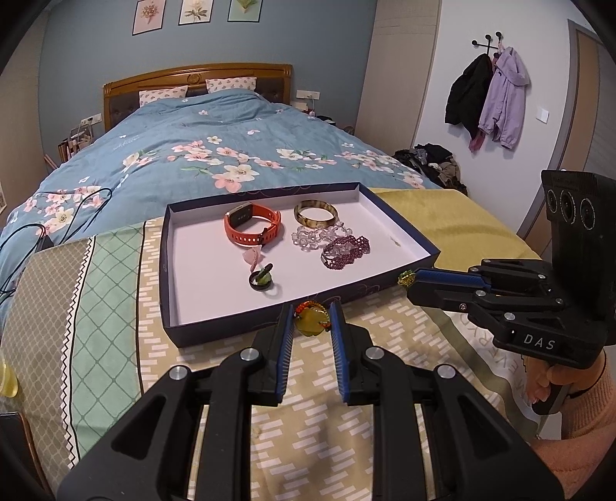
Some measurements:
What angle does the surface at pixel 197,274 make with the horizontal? 0°
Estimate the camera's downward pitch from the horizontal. 40°
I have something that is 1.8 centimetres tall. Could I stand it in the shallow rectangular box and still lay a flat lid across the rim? yes
